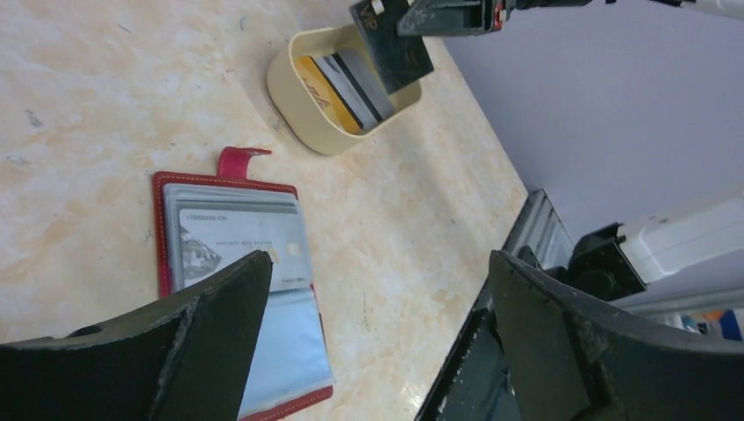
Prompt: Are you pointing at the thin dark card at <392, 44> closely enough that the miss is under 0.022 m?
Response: no

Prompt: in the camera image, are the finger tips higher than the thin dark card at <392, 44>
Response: No.

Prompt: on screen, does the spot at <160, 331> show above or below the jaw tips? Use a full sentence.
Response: In the camera image, the spot at <160, 331> is below the jaw tips.

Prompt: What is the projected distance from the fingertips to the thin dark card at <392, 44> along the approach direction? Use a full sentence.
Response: Along where the gripper points, the separation between its tips and the thin dark card at <392, 44> is 0.260 m.

